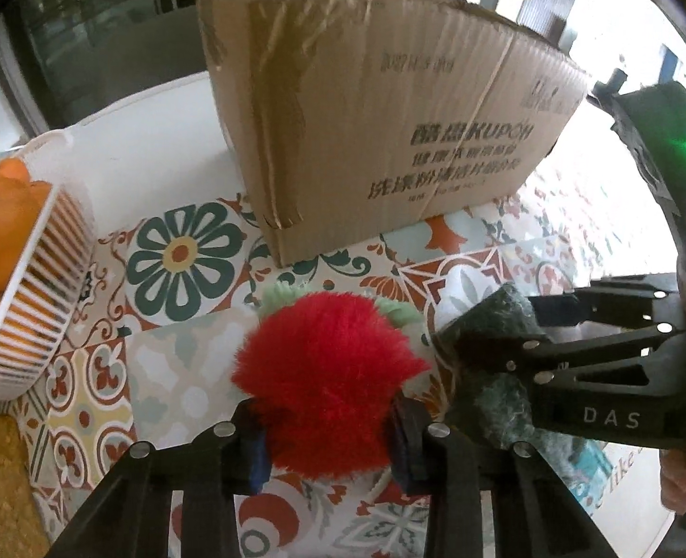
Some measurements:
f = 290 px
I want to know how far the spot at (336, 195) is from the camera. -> 13.4 centimetres
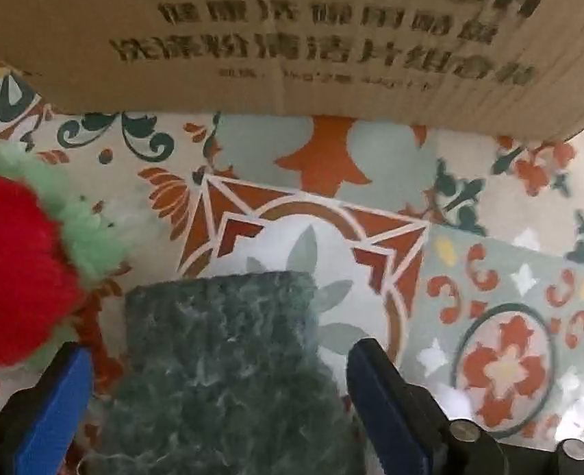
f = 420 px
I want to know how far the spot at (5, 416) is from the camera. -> 7.2 centimetres
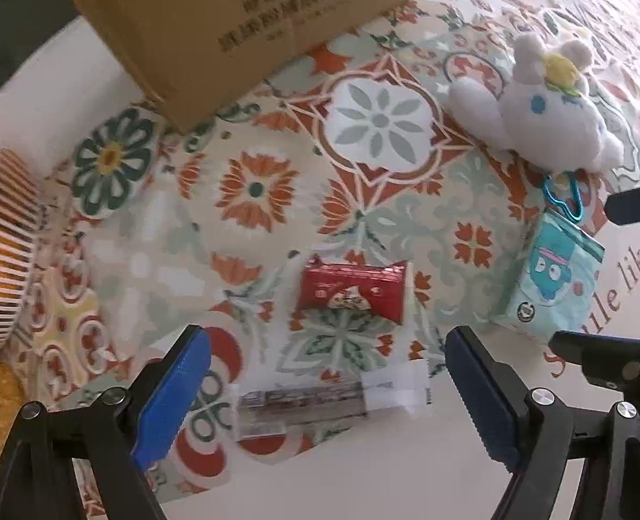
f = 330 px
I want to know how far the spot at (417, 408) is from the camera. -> 15.3 centimetres
